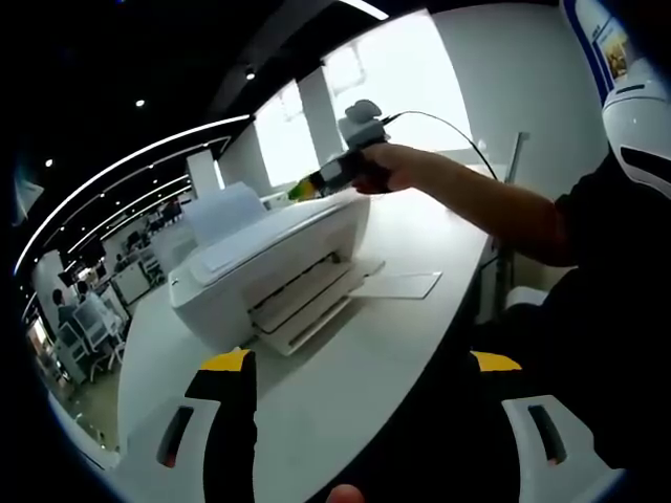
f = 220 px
**Question:** How far apart are the table at (x=346, y=389) and the printer at (x=267, y=275) in real space, point to point?
**Answer:** About 19.0 cm.

**Question:** Quick one: depth of the printer at (x=267, y=275)?
**Answer:** 30.4 cm from the camera.

**Question:** Please give distance of the spot at pixel (x=346, y=247) from the spot at pixel (x=278, y=175).
**Answer:** About 427.6 cm.

**Question:** Find the distance between the table at (x=346, y=389) and the camera.
**Answer:** Roughly 22.3 cm.

**Question:** I want the one farther from the camera, the spot at pixel (x=315, y=291) or the spot at pixel (x=256, y=299).
**Answer:** The spot at pixel (x=315, y=291), I'd say.

**Question:** Compute the depth of the spot at pixel (x=278, y=175) in camera coordinates.
**Answer:** Depth: 416.0 cm.

**Question:** the camera and the spot at pixel (x=346, y=247) more than 20 cm apart? Answer yes or no.
**Answer:** Yes

**Question:** What's the camera depth reading for the spot at pixel (x=203, y=230)?
**Answer:** Looks like 46.8 cm.

